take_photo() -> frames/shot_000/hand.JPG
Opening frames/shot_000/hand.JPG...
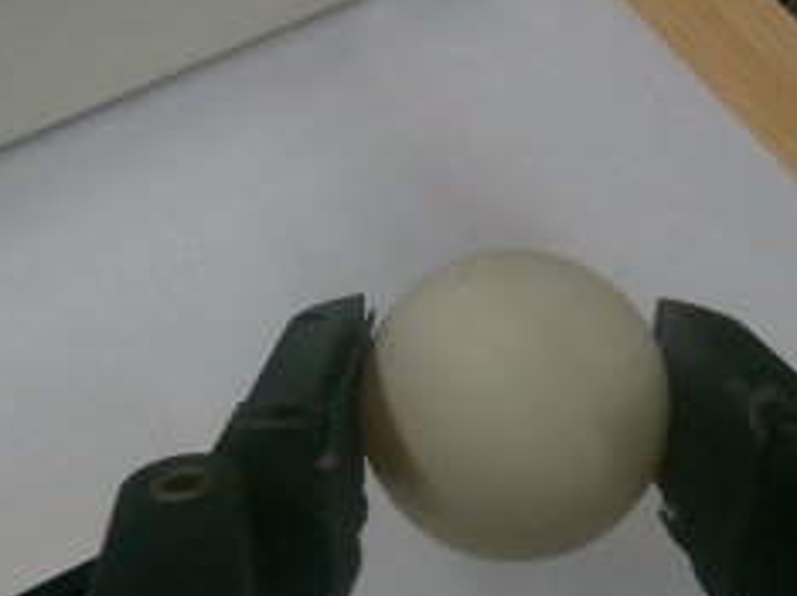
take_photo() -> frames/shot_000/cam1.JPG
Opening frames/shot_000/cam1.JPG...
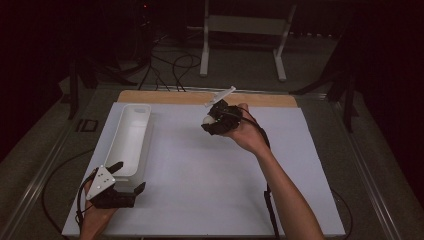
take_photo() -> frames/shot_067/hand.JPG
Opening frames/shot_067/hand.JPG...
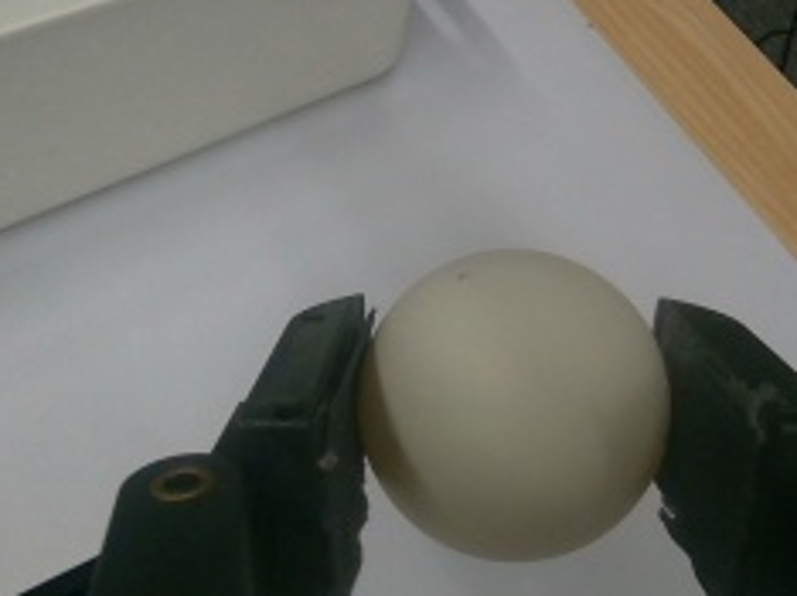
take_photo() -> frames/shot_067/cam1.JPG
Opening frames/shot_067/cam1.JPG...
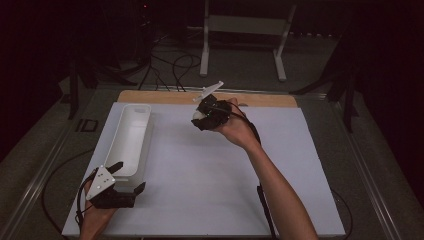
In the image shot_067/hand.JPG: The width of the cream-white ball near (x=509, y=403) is 3.7 centimetres.
